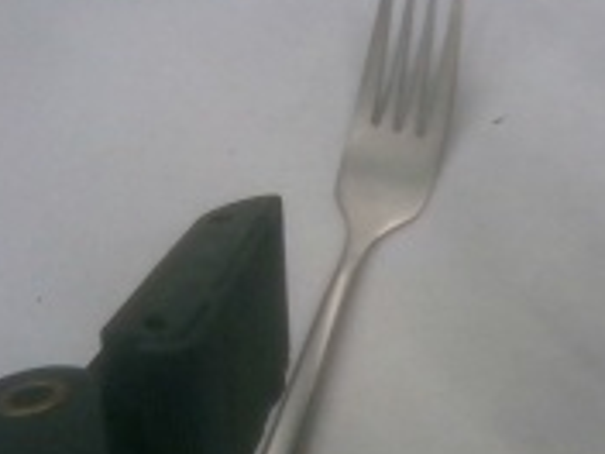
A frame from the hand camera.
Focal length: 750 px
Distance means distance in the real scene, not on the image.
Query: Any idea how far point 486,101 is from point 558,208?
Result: 3.2 cm.
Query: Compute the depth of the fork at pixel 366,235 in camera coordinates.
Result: 17.6 cm.
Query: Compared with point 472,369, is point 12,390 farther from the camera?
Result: No.
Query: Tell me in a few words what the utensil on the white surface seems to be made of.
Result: Shiny silver metal
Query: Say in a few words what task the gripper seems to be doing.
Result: Reaching for or handling a fork
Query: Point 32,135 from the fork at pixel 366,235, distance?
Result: 9.7 cm.
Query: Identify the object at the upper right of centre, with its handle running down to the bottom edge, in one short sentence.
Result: It is a silver fork with four tines.
